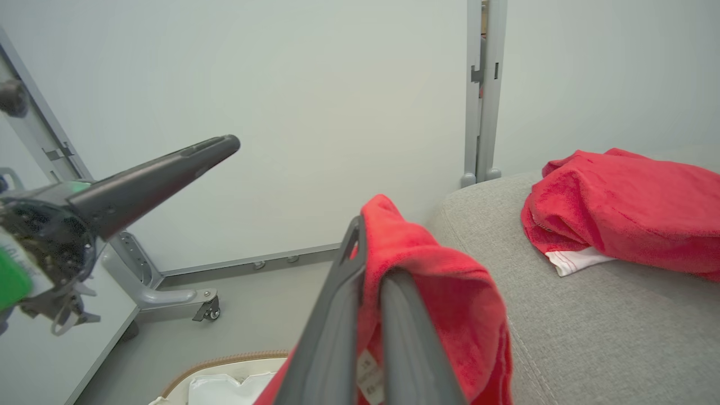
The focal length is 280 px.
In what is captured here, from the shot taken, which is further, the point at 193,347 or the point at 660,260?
the point at 193,347

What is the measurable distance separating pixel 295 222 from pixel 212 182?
0.24 meters

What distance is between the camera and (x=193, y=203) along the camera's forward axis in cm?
72.7

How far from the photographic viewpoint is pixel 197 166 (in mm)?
149

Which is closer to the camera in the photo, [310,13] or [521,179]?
[521,179]

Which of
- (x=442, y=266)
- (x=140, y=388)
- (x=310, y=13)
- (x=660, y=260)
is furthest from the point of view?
(x=140, y=388)

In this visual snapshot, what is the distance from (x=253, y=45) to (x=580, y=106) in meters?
0.77

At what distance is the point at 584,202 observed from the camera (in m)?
0.26

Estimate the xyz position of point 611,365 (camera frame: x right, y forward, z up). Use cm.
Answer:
(18.6, 19.4, -12.2)

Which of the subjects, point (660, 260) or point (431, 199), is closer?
point (660, 260)

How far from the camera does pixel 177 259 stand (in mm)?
809

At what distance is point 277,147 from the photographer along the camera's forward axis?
66.9 centimetres

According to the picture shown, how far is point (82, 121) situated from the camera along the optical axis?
1.981ft

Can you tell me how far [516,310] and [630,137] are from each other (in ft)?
2.51

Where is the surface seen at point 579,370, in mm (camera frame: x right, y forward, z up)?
(167, 202, -129)

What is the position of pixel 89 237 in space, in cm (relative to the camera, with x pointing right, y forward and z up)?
(-12.6, 12.3, -1.7)

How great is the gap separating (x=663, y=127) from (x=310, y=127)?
3.014 feet

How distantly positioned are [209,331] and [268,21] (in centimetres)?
75.0

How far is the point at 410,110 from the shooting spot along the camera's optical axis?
0.65 m

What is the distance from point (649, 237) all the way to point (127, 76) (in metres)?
0.86

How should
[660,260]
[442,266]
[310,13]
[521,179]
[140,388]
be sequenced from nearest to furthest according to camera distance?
[442,266] → [660,260] → [521,179] → [310,13] → [140,388]

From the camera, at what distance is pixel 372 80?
0.61 metres

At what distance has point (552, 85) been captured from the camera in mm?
633
